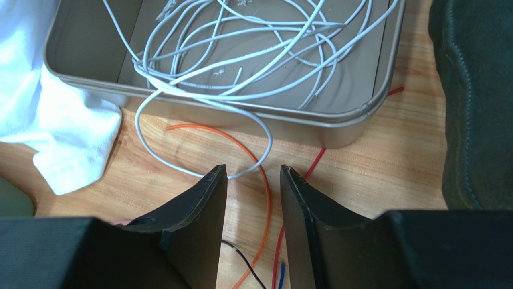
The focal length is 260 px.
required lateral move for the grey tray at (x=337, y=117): Right.
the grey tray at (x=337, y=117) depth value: 10.2 centimetres.
